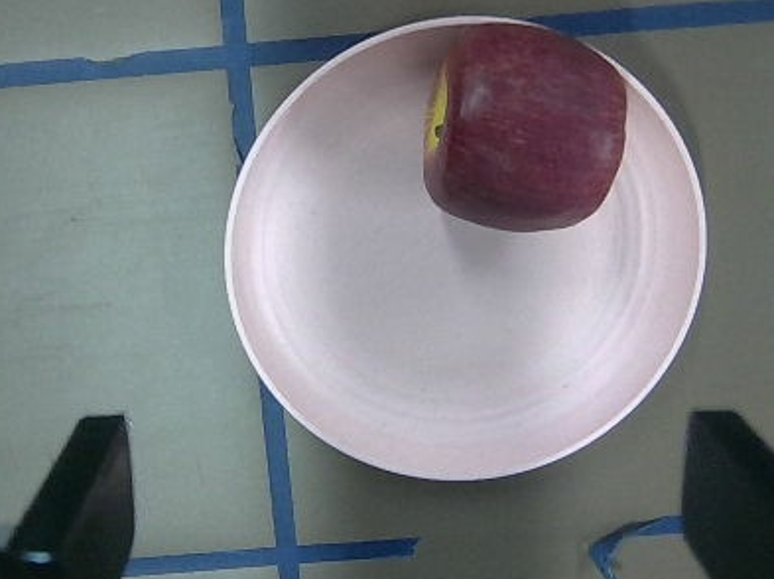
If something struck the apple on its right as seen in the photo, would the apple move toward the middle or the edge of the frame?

the middle

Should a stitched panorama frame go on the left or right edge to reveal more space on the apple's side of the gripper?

right

